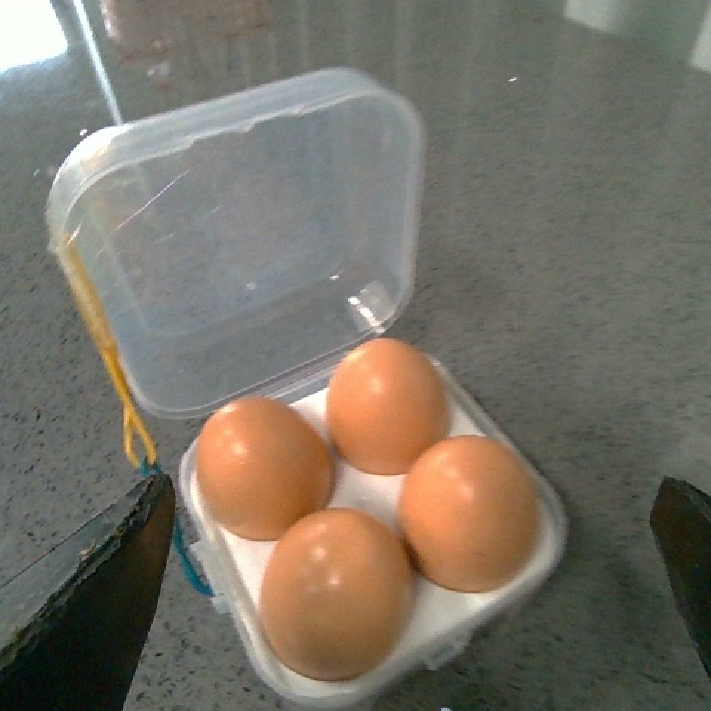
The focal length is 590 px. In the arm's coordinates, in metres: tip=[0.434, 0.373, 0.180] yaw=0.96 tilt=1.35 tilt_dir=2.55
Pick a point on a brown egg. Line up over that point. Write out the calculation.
Brown egg: at (334, 590)
Where the gripper would land: (403, 672)
Gap right in the picture ≈ -0.017 m
Gap up in the picture ≈ 0.010 m
Picture right, in the arm's axes = (cos(yaw), sin(yaw)) = (cos(0.96), sin(0.96)) = (0.574, 0.819)
Picture up, in the arm's axes = (-sin(yaw), cos(yaw)) = (-0.819, 0.574)
Move = gap right · picture right + gap up · picture up = -0.017 · (0.574, 0.819) + 0.010 · (-0.819, 0.574) = (-0.018, -0.008) m
Goal = tip + move = (0.434, 0.373) + (-0.018, -0.008) = (0.416, 0.365) m
Distance to move = √((-0.018)² + (-0.008)²) = 0.01970 m
Already lined up (within 0.02 m)? 0.01970 < 0.02, so yes
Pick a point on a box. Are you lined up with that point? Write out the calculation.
Box: at (541, 548)
Where the gripper would land: (403, 672)
Gap right in the picture ≈ 0.043 m
Gap up in the picture ≈ 0.033 m
Picture right, in the arm's axes = (cos(yaw), sin(yaw)) = (cos(0.96), sin(0.96)) = (0.574, 0.819)
Picture up, in the arm's axes = (-sin(yaw), cos(yaw)) = (-0.819, 0.574)
Move = gap right · picture right + gap up · picture up = 0.043 · (0.574, 0.819) + 0.033 · (-0.819, 0.574) = (-0.002, 0.054) m
Goal = tip + move = (0.434, 0.373) + (-0.002, 0.054) = (0.432, 0.427) m
Distance to move = √((-0.002)² + 0.054²) = 0.054 m
Lined up (within 0.02 m)? 0.054 ≥ 0.02, so no
